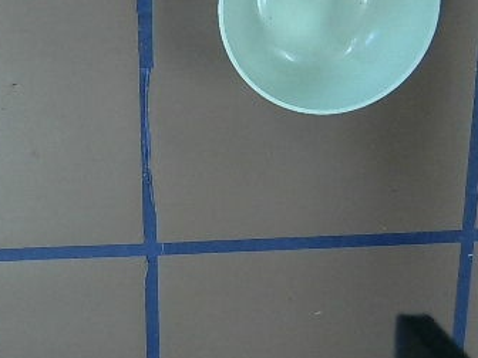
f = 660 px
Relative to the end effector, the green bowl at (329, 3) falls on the right.
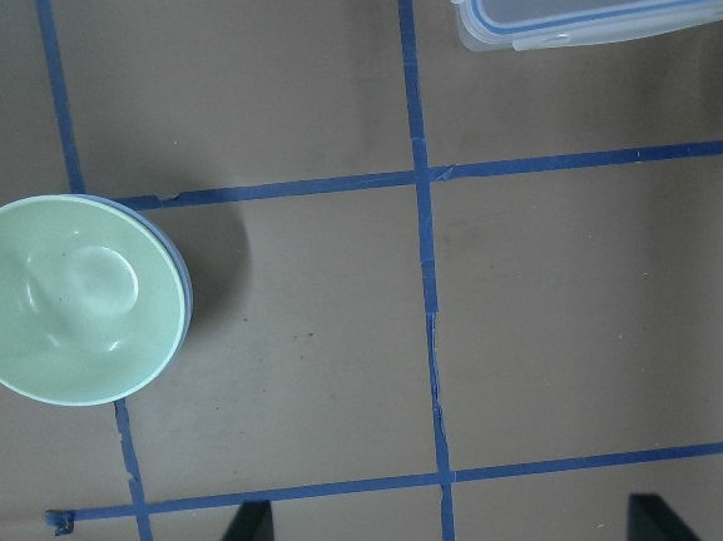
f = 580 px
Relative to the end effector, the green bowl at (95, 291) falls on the left.
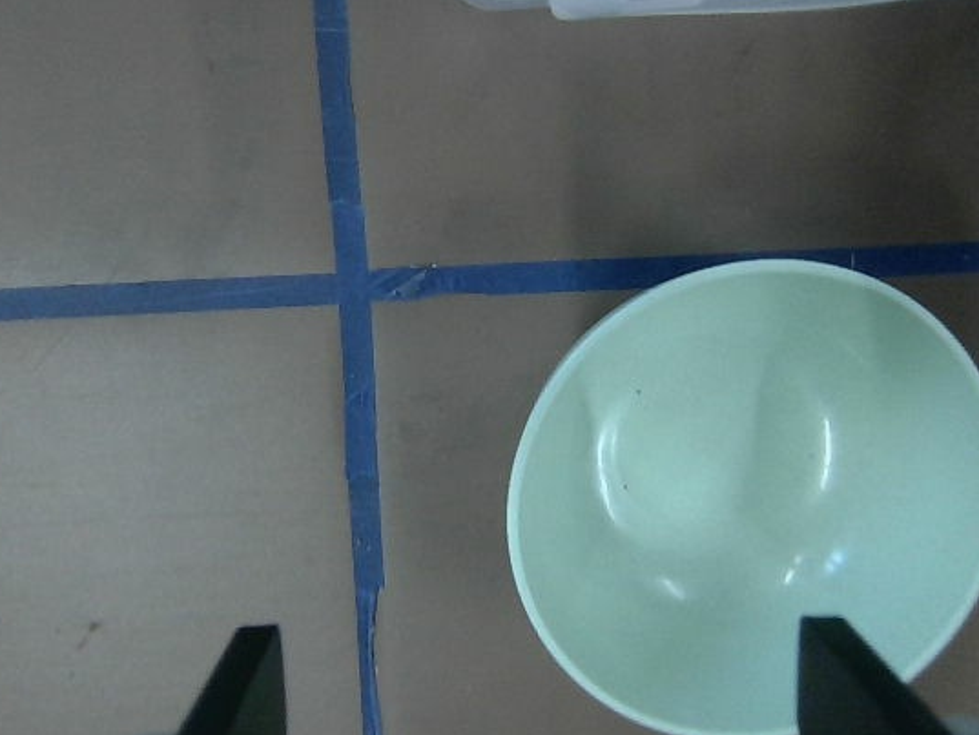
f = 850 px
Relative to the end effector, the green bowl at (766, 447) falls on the right.
